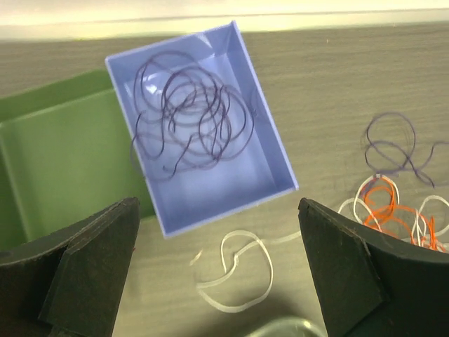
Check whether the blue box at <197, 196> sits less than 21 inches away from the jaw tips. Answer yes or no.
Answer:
yes
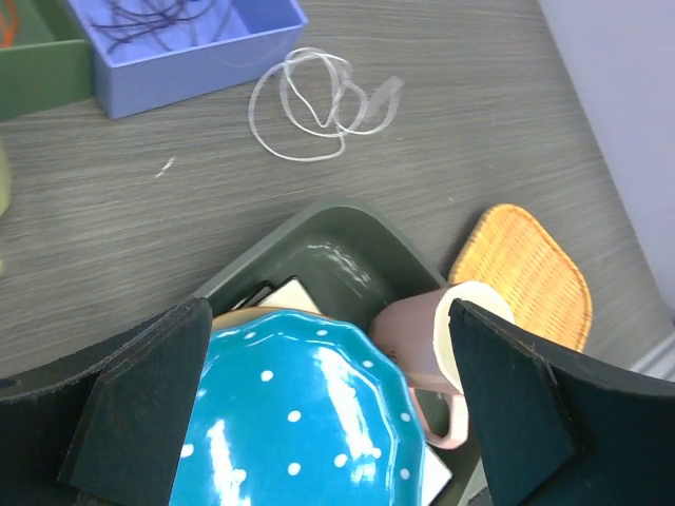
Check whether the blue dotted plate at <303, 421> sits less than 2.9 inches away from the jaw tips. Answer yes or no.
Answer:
no
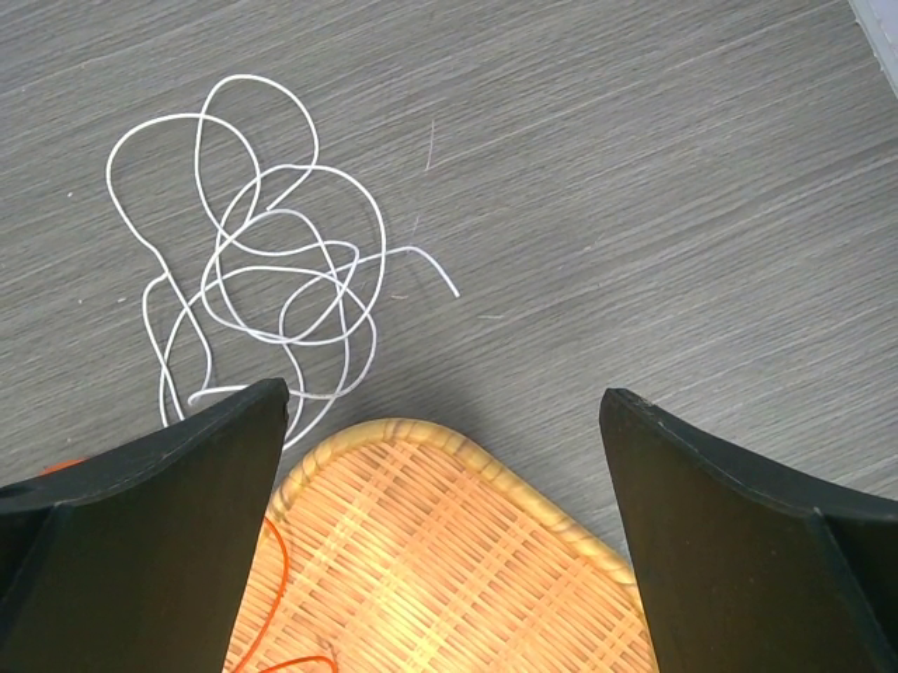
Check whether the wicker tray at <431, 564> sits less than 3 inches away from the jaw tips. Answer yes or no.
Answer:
no
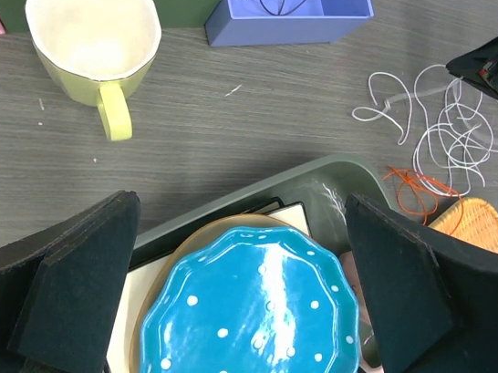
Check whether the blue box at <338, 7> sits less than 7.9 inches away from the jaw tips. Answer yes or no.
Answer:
no
